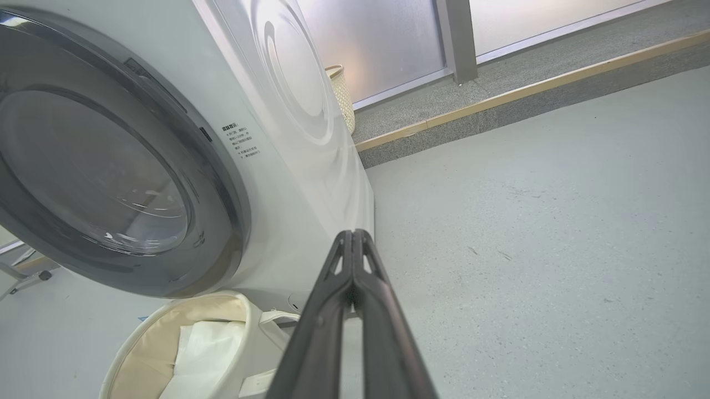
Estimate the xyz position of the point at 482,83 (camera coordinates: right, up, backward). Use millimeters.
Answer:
(528, 460, -1089)

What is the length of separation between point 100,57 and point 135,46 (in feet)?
0.130

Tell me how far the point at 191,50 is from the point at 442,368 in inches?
24.55

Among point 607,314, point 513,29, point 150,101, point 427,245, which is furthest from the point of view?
point 513,29

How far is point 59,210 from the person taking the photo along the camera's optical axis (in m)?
0.487

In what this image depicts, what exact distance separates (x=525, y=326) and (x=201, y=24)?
0.682 meters

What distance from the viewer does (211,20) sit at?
30.0 centimetres

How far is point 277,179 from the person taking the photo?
1.319 ft

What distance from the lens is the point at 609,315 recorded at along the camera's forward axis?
462 mm

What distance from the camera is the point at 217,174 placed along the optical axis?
1.165 ft

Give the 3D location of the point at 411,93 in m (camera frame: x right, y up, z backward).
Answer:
(0.273, 0.480, -1.257)

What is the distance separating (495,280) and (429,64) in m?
0.994

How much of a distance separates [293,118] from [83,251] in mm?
488

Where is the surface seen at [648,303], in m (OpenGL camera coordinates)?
(0.521, -0.186, -0.448)

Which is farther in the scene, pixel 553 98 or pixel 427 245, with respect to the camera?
pixel 553 98

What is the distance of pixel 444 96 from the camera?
3.703ft

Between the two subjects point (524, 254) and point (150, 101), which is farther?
point (524, 254)

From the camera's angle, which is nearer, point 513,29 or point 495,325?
point 495,325

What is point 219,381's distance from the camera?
0.382 metres

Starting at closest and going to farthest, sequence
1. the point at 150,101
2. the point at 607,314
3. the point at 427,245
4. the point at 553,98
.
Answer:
the point at 150,101, the point at 607,314, the point at 427,245, the point at 553,98

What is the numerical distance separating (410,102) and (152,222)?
1.049 meters

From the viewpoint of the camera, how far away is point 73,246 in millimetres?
504

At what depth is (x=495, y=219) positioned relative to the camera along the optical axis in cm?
72.0
